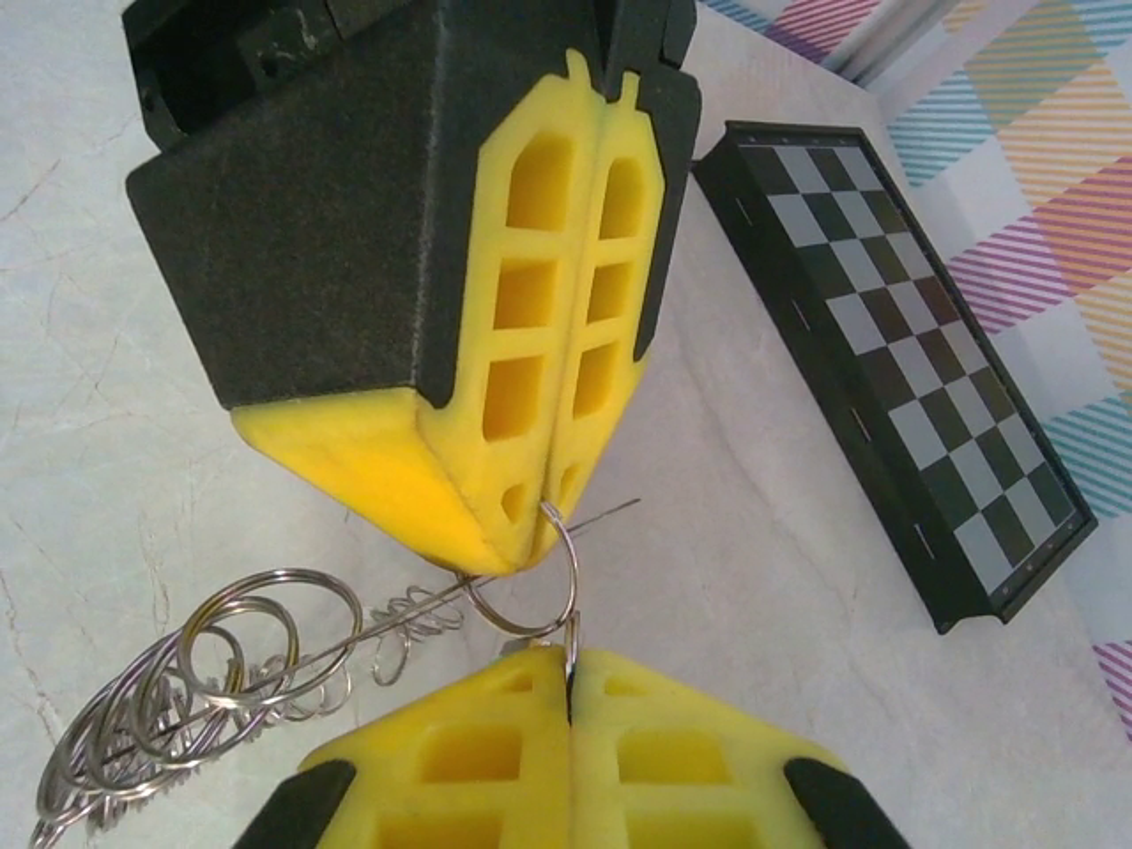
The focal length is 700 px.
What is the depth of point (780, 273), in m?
0.454
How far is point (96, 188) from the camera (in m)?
0.273
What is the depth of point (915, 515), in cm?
42.3
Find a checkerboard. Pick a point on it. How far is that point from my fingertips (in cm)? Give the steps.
Where the fingertips would meet: pixel (569, 689), depth ~ 9.3 cm
Checkerboard: pixel (835, 248), depth ~ 46.8 cm
Forward = object depth - fingertip depth = 46.8 - 9.3 = 37.5 cm
Right of the fingertips ~ 18.7 cm
Down from the fingertips ~ -15.6 cm
Distance = sqrt(forward**2 + right**2 + down**2) = sqrt(37.5**2 + 18.7**2 + (-15.6)**2) = 44.7 cm
